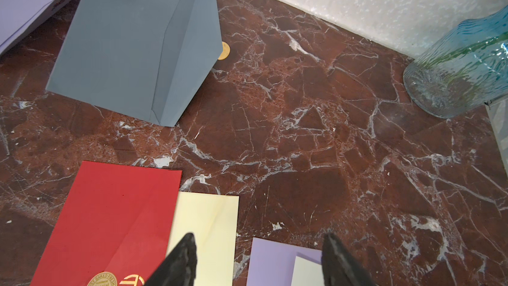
Input: Were the grey envelope dragged directly toward the gripper, would it drift left or right in this view?
Output: right
Input: Moving the grey envelope away from the photo's centre by pulling: which side is the puller on, right or left?
Output: left
